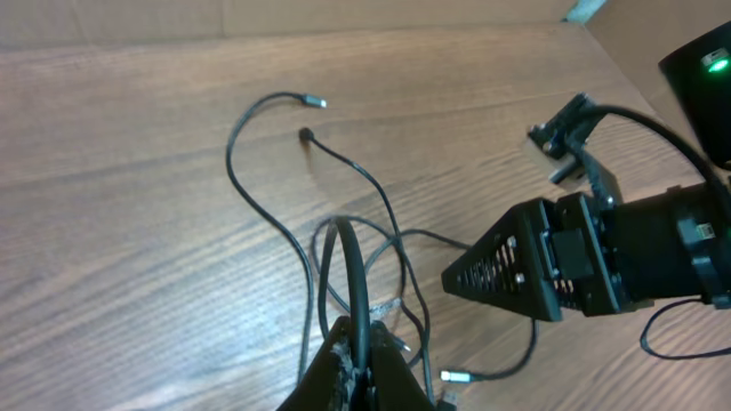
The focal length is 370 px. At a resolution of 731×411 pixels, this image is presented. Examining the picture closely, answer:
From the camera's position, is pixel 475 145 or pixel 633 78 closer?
pixel 475 145

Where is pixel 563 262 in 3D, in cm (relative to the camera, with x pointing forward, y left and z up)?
(20.1, -10.7, -3.0)

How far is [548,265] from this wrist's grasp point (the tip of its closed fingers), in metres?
0.144

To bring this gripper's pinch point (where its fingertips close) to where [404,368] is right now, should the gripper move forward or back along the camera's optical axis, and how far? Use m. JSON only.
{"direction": "back", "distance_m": 0.028}

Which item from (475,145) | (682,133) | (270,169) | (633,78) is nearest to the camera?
(270,169)

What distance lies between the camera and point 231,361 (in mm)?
312

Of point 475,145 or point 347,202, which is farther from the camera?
point 475,145

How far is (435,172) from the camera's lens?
474 mm

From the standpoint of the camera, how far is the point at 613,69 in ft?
2.414

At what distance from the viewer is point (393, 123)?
49.0 centimetres

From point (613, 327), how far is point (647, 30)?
0.580 meters

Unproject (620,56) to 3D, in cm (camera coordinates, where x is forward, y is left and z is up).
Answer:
(74.1, -51.3, 30.3)

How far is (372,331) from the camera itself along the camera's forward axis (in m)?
0.084

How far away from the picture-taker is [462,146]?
1.673ft

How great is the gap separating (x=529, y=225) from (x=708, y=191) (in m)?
0.085

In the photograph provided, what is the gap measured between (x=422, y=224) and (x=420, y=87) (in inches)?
8.73

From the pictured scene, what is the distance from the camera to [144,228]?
1.110ft

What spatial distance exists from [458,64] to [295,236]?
1.305 ft

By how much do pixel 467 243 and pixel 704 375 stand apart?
1.123ft

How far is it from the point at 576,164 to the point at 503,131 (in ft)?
1.071

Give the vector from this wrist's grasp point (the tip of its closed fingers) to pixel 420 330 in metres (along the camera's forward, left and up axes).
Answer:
(0.279, -0.056, -0.092)

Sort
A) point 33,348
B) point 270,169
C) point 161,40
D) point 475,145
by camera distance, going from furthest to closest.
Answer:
point 475,145 > point 161,40 > point 270,169 > point 33,348

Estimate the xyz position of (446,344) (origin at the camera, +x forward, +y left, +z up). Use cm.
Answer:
(37.6, -8.1, -14.0)

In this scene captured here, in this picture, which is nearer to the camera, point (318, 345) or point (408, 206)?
point (318, 345)

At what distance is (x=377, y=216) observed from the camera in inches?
16.51

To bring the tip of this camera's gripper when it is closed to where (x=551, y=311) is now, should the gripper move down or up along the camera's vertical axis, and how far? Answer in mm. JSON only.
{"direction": "down", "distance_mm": 22}

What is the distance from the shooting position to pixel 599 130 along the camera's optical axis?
627 mm
